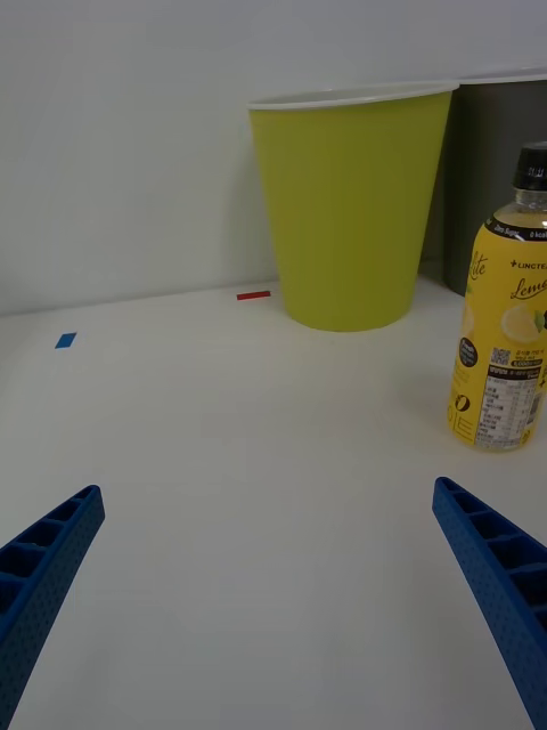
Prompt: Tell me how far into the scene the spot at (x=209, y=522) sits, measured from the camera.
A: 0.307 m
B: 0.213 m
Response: A

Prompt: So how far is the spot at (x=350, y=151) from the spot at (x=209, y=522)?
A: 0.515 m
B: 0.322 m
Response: B

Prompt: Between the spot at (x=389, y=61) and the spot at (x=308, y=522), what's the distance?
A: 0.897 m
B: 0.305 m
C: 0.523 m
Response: C

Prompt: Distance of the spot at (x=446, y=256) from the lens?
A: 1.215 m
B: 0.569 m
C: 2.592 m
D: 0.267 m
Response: B

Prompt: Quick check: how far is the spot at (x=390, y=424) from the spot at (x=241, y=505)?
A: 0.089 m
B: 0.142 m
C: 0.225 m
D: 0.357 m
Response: B

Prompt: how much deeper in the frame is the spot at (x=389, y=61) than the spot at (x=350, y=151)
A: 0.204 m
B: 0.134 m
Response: B

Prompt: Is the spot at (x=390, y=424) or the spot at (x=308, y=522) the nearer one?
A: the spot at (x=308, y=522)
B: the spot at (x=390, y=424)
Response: A

